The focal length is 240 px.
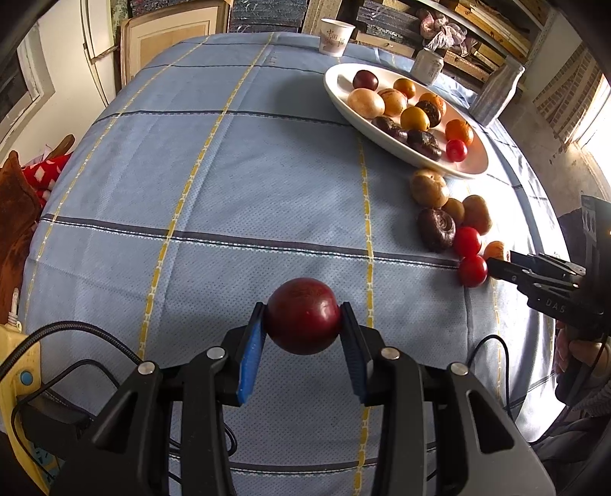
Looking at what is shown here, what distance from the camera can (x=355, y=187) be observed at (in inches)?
8.11

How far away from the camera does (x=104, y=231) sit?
0.489 ft

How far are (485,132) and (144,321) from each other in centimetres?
65.2

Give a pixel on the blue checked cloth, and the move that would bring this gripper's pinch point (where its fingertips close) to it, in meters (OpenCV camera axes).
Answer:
(214, 183), offset (-0.075, -0.093, 0.055)

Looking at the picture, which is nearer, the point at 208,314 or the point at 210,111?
the point at 208,314

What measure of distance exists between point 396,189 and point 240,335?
19.7 cm

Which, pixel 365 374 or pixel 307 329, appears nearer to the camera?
pixel 365 374

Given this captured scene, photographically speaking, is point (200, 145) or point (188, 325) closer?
point (188, 325)

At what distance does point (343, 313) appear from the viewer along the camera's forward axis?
0.362ft

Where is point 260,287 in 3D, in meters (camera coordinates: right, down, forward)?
(-0.029, 0.025, 0.157)

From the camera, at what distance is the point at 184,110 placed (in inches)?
8.70

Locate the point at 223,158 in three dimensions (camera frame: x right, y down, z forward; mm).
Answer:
(-73, -86, 198)

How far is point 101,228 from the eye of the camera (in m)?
0.15

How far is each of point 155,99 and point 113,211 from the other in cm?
18.7

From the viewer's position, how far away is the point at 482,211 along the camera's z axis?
0.18m

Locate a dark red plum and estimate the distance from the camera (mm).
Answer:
[303,316], 102 mm

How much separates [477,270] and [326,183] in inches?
6.24

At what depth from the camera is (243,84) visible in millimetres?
262

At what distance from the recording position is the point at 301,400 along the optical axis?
5.10 inches
